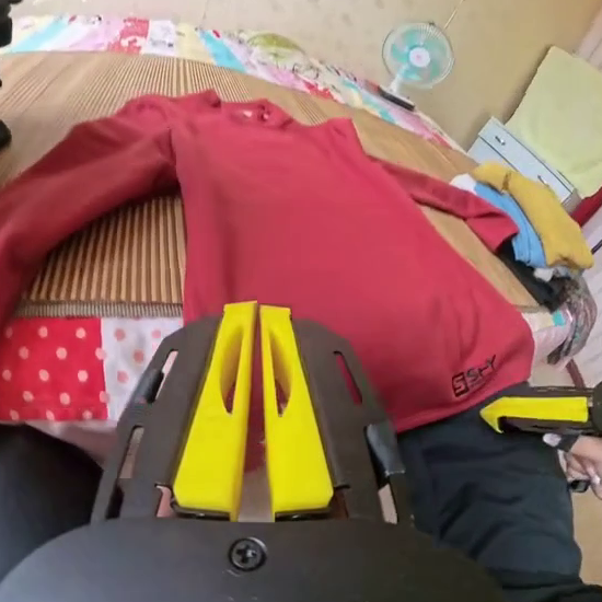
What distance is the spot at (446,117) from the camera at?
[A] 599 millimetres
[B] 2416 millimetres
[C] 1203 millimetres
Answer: B
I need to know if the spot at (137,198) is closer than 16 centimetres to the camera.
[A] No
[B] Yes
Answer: A
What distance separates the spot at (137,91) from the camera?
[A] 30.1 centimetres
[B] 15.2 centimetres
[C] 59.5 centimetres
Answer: C
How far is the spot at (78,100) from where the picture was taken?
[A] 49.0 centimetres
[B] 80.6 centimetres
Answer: A
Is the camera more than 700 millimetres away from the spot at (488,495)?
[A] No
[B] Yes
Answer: A
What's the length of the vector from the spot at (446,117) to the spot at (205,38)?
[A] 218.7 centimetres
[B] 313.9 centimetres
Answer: A
